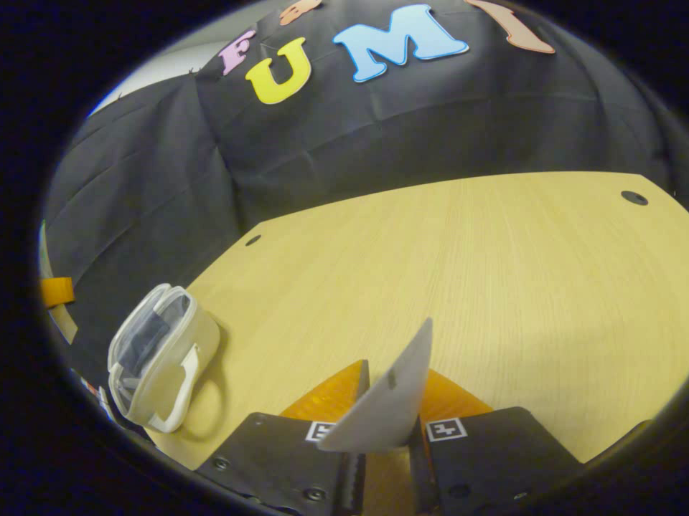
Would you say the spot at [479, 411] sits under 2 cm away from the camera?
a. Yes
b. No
b
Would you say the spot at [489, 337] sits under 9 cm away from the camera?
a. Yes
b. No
b
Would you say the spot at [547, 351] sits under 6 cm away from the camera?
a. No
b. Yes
a
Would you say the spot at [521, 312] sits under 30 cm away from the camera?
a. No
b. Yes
b
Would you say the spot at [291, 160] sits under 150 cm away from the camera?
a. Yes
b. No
a
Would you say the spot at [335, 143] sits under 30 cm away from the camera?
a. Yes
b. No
b
